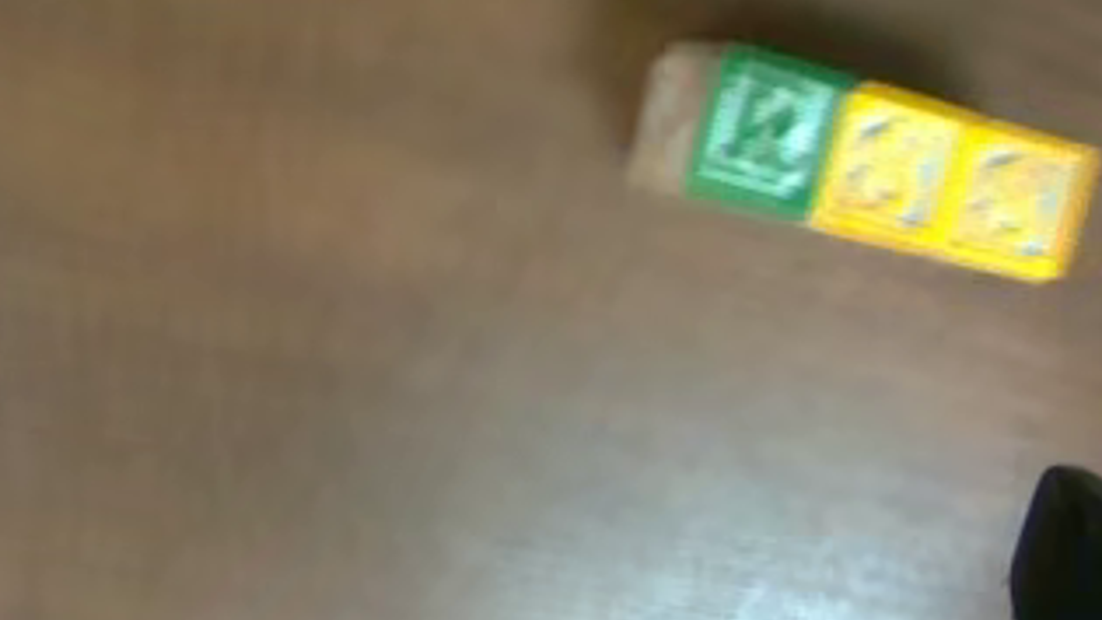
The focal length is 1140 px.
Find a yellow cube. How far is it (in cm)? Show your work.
Location: (1019, 194)
Opposite edges: (995, 270), (1038, 133)
Size in pixels = √((1038 − 995)² + (270 − 133)²) = 144 px
Actual size ≈ 3.1 cm
Depth = focal length × actual size ÷ size in pixels = 1140 × 3.1 ÷ 144 = 24.5 cm
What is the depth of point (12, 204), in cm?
24.3
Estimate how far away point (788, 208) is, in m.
0.239
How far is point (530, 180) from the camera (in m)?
0.261
